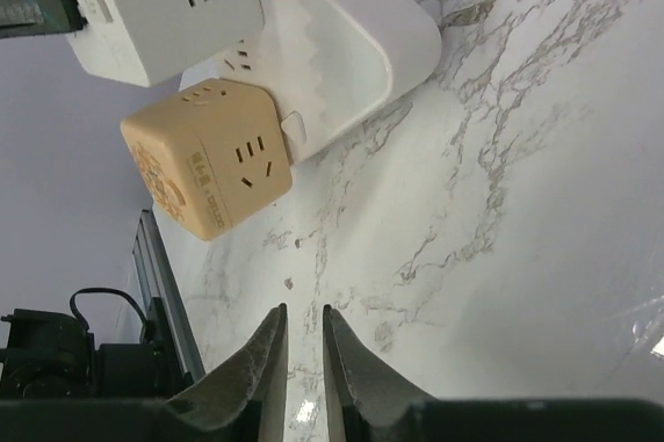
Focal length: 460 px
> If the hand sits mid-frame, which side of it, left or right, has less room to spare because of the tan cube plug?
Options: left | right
left
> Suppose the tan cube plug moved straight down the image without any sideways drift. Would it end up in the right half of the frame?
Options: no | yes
no
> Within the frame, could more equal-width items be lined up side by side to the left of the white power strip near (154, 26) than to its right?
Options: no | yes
no
